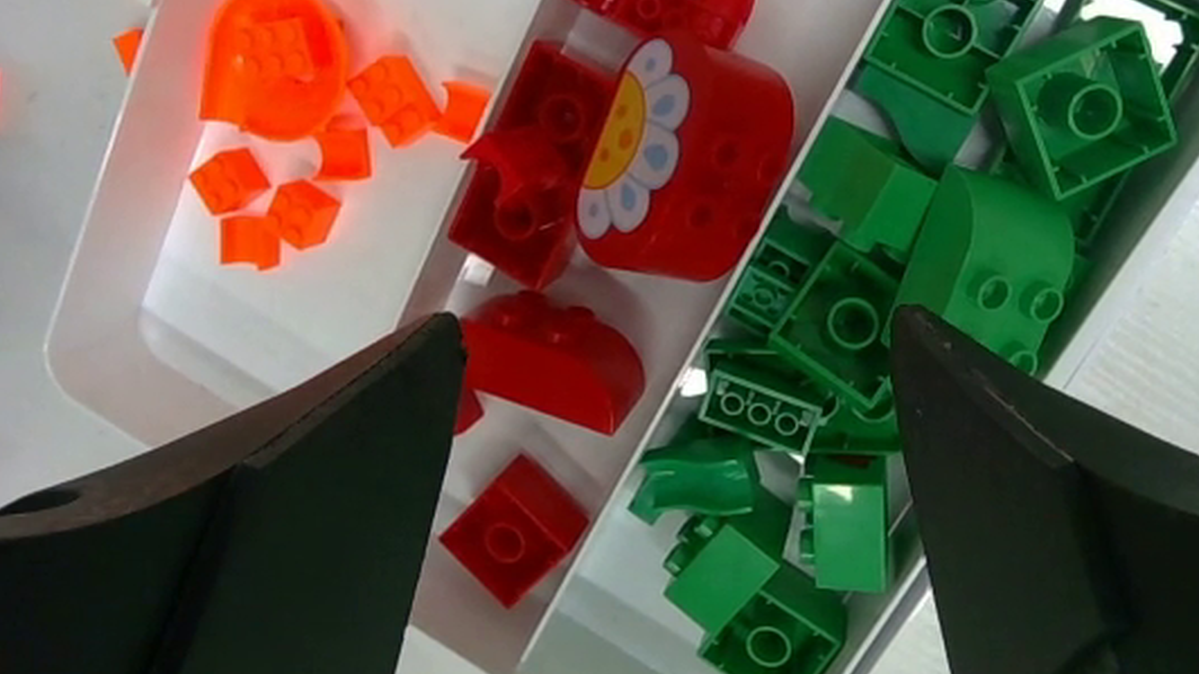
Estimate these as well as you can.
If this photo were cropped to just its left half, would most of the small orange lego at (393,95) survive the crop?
Yes
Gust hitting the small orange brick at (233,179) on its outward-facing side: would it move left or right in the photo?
Right
